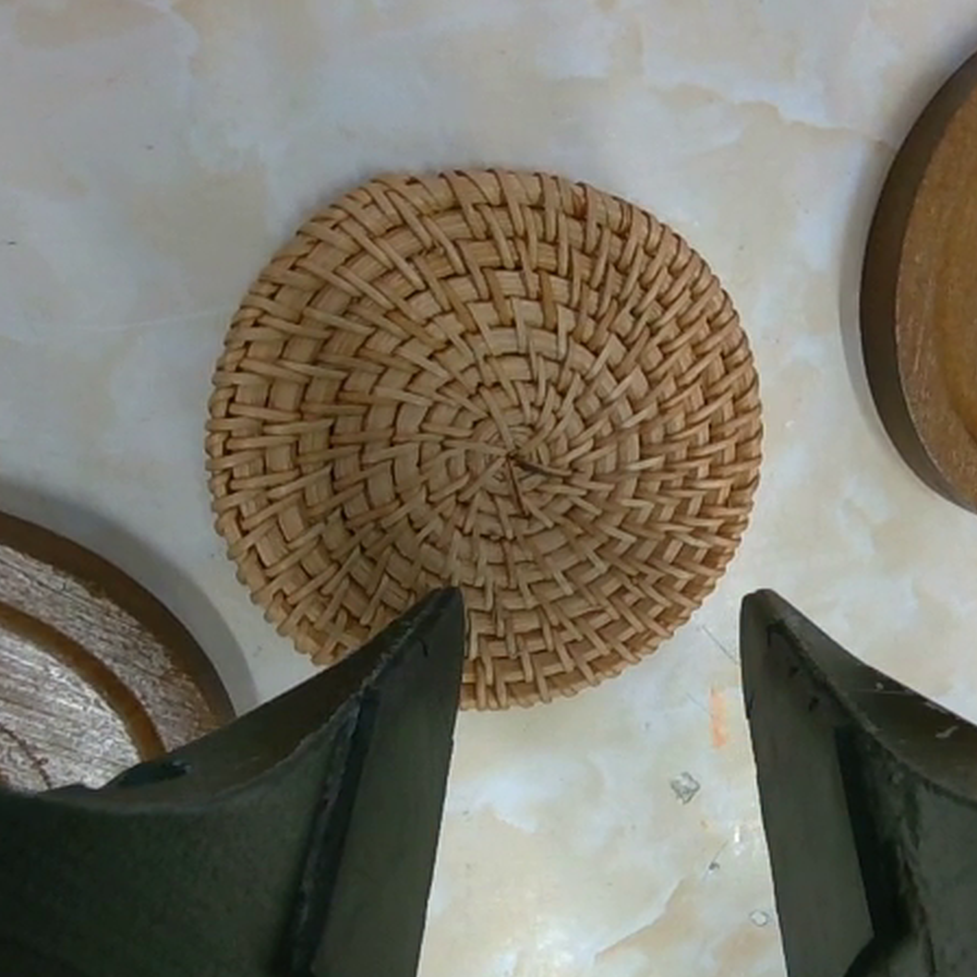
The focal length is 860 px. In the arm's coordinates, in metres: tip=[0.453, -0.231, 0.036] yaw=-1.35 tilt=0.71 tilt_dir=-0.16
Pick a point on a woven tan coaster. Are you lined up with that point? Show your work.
Woven tan coaster: pixel (487, 376)
Spot straight below the gripper: (588, 596)
Offset right in the image ≈ -0.018 m
Offset up in the image ≈ 0.041 m
Image right, in the arm's axes = (cos(yaw), sin(yaw)) = (cos(-1.35), sin(-1.35)) = (0.219, -0.976)
Image up, in the arm's axes = (-sin(yaw), cos(yaw)) = (0.976, 0.219)
Move = offset right × image right + offset up × image up = -0.018 × (0.219, -0.976) + 0.041 × (0.976, 0.219) = (0.036, 0.027) m
Target = tip + move = (0.453, -0.231) + (0.036, 0.027) = (0.489, -0.204) m
Length of the move = √(0.036² + 0.027²) = 0.045 m
Lined up (within 0.02 m)? 0.045 ≥ 0.02, so no
